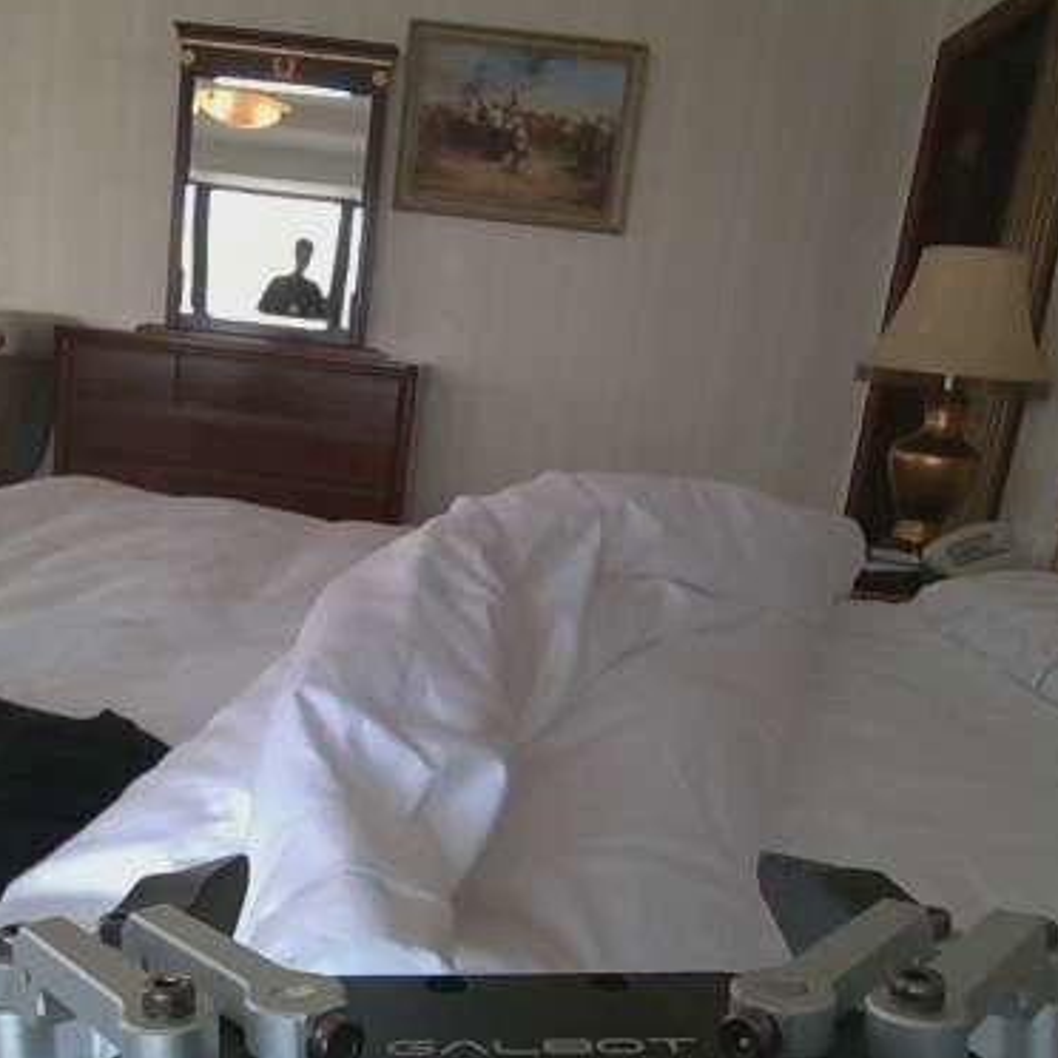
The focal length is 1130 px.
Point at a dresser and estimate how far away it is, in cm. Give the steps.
Position in the image: (274, 422)
Endpoints: (58, 401), (412, 440)
Apparent size = sqrt((412 - 58)^2 + (440 - 401)^2) = 356 px
True size: about 112.0 cm
Distance from the camera = focal length * true size / apparent size = 1130 * 112.0 / 356 = 355.5 cm
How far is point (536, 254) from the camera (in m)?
3.797
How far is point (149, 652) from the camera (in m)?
1.157
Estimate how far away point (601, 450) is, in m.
3.953
